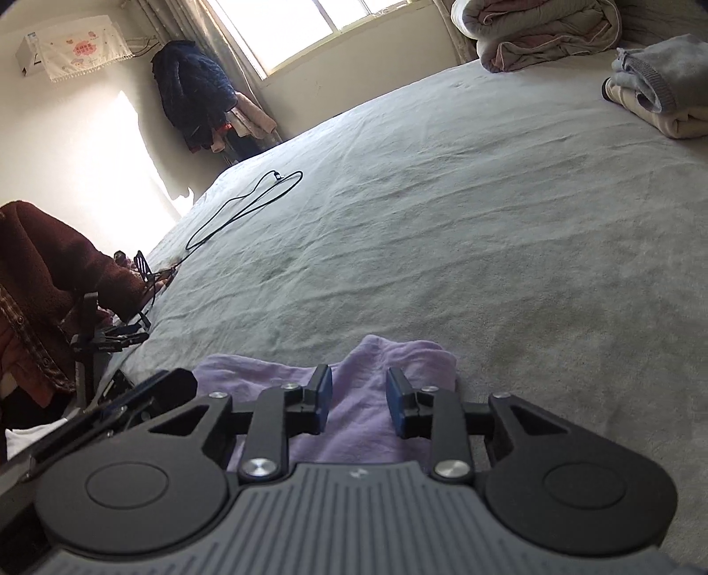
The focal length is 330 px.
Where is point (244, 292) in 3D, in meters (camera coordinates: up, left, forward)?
(0.002, 0.139, 0.394)

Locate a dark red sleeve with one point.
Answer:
(58, 274)

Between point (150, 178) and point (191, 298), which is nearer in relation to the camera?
point (191, 298)

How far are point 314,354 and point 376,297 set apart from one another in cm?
6.5

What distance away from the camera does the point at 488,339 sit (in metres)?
0.17

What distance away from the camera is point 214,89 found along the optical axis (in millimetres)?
1843

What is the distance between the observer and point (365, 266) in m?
0.30

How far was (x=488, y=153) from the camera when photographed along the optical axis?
13.94 inches

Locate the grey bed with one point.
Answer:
[487, 221]

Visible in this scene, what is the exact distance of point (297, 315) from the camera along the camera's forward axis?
29.3 cm

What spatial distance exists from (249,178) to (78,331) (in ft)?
2.64

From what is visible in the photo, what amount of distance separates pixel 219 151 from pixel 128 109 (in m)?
0.86

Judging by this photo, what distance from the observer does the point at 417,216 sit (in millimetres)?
320

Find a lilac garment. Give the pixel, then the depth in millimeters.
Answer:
[354, 412], 155 millimeters

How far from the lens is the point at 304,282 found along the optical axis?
0.33 meters

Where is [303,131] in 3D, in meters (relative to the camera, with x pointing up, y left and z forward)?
(1.293, 0.414, 2.367)

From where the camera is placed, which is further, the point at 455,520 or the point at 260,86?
the point at 260,86

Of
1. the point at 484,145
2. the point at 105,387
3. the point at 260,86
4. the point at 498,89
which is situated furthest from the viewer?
the point at 260,86

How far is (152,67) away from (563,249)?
9.721ft

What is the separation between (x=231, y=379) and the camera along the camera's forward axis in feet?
0.70
